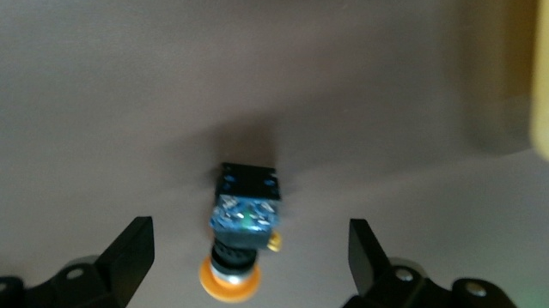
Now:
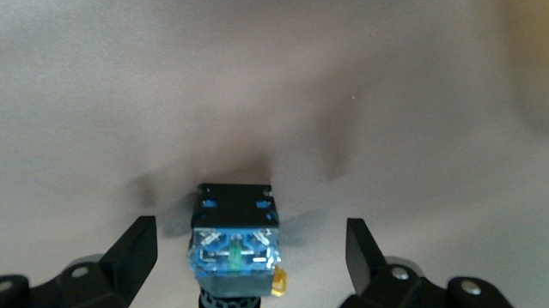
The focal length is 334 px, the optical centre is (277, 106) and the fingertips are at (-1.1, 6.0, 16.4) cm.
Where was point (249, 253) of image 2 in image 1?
[257, 217]
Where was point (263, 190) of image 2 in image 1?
[269, 172]
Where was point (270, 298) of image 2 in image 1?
[267, 252]
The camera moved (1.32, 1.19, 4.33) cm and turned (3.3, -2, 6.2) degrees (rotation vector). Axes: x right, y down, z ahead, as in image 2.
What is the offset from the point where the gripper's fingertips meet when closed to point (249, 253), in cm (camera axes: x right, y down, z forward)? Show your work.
Same point in image 1: (257, 217)
Lens distortion: small
Corrected for the turn = (257, 217) rotated by (-3.3, 2, -6.2) degrees = (282, 240)
Parallax in x = 282 − 249 = 33 px
Pixels from centre = 282 − 277 = 5 px
Depth = (focal length × move right − pixels from centre × move ahead) ÷ parallax = (334 × 1.32 − 5 × 4.33) ÷ 33 = (440.88 − 21.65) ÷ 33 = 419.23 ÷ 33 = 12.7 cm
Right of the camera = (x − centre x) × depth ÷ focal length = (249 − 277) × 12.7 ÷ 334 = -1.1 cm
Down from the camera = (y − centre y) × depth ÷ focal length = (253 − 106) × 12.7 ÷ 334 = 5.6 cm
From the fingertips = (right, down, depth) − fingertips = (-1.1, 5.6, 12.7) − (-1.1, 6.0, 16.4) = (0.0, -0.4, -3.7) cm
Would closing now pinch that exact spot? maybe
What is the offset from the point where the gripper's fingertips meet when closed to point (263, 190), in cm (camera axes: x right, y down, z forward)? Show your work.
Same point in image 1: (269, 172)
Lens distortion: small
Corrected for the turn = (269, 172) rotated by (-3.3, 2, -6.2) degrees = (289, 192)
Parallax in x = 289 − 263 = 26 px
Pixels from centre = 289 − 277 = 12 px
Depth = (focal length × move right − pixels from centre × move ahead) ÷ parallax = (334 × 1.32 − 12 × 4.33) ÷ 26 = (440.88 − 51.96) ÷ 26 = 388.92 ÷ 26 = 15.0 cm
Right of the camera = (x − centre x) × depth ÷ focal length = (263 − 277) × 15.0 ÷ 334 = -0.6 cm
Down from the camera = (y − centre y) × depth ÷ focal length = (190 − 106) × 15.0 ÷ 334 = 3.8 cm
From the fingertips = (right, down, depth) − fingertips = (-0.6, 3.8, 15.0) − (-1.1, 6.0, 16.4) = (0.5, -2.2, -1.4) cm
Would closing now pinch that exact spot? no
